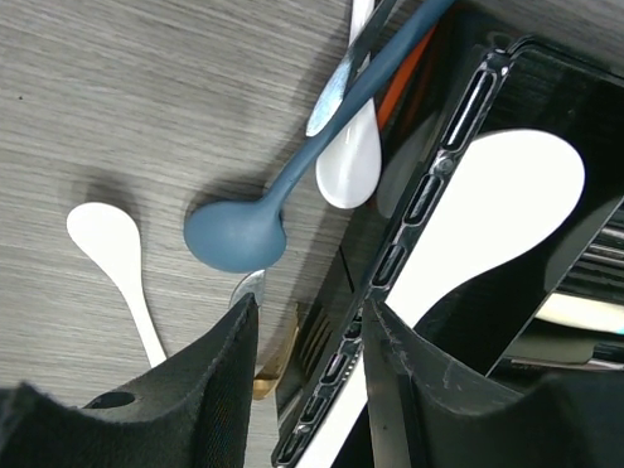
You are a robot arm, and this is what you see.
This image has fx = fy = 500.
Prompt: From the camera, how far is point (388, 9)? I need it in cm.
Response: Around 16.5 cm.

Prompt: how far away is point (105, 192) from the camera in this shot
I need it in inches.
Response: It's roughly 7.7 in from the lens.

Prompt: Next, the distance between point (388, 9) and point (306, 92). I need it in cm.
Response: ~4.0 cm

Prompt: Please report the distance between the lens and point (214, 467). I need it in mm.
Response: Depth: 81 mm.

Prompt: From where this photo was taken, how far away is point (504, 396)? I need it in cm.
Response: Around 7.1 cm.

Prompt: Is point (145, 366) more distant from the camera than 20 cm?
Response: yes

